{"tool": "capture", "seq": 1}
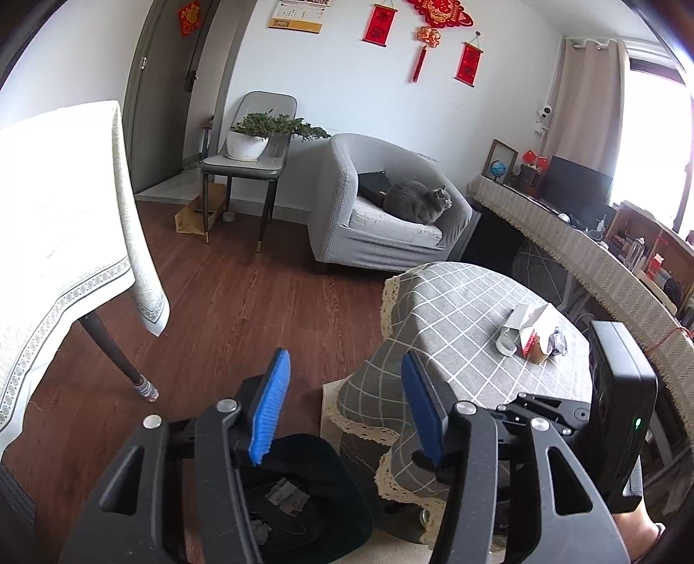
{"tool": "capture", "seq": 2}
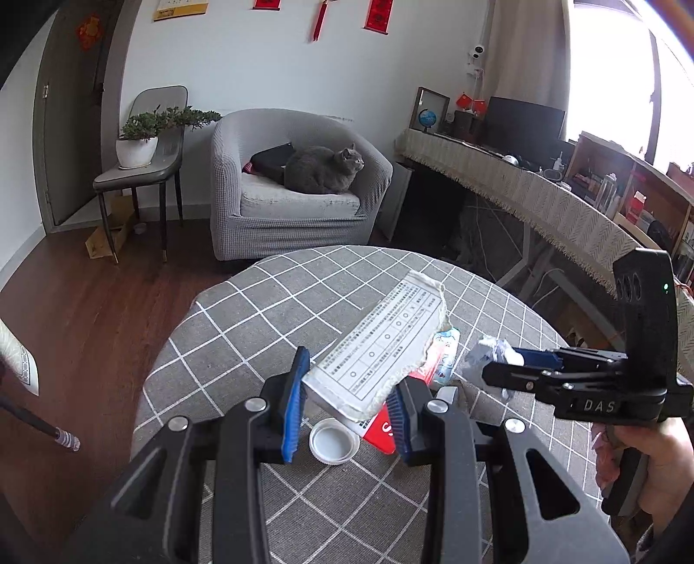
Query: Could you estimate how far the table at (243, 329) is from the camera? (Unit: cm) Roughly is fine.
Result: 21
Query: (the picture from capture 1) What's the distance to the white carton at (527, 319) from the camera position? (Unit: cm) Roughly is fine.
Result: 31
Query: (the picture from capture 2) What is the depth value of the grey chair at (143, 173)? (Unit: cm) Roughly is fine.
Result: 79
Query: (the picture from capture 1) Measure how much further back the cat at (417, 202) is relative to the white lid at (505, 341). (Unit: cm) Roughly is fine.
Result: 81
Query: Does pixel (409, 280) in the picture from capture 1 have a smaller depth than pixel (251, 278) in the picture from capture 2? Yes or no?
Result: no
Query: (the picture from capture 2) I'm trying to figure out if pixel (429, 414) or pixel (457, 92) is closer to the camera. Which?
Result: pixel (429, 414)
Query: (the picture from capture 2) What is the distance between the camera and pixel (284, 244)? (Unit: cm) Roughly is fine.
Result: 101
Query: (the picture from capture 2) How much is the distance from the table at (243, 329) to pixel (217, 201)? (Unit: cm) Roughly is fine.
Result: 76
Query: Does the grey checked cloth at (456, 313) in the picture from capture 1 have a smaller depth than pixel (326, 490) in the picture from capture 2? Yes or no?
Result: no
